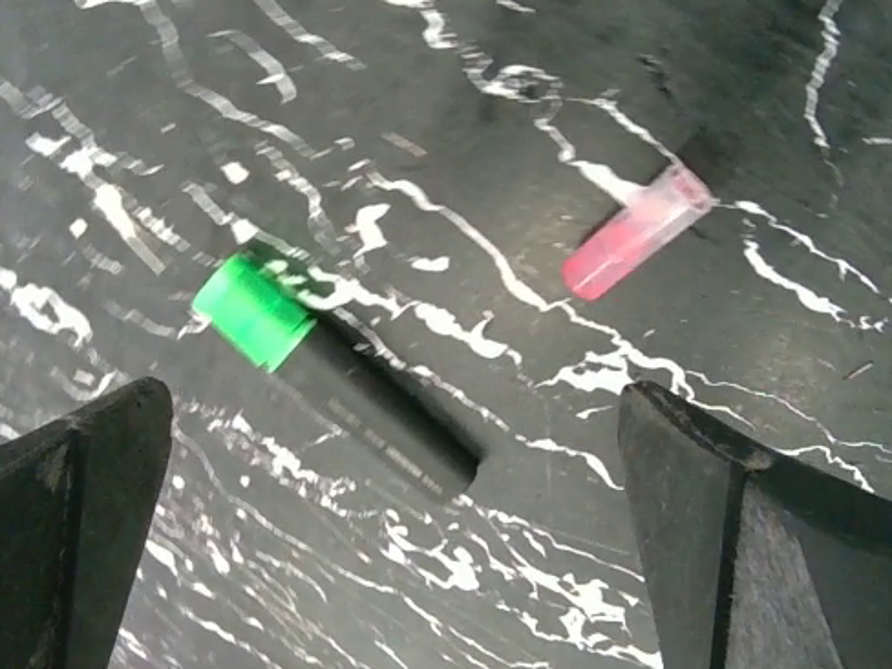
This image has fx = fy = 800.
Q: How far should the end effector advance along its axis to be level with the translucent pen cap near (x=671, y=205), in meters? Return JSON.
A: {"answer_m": 0.045}
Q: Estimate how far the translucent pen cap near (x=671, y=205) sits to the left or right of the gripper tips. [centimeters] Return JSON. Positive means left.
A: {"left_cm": -6.1}
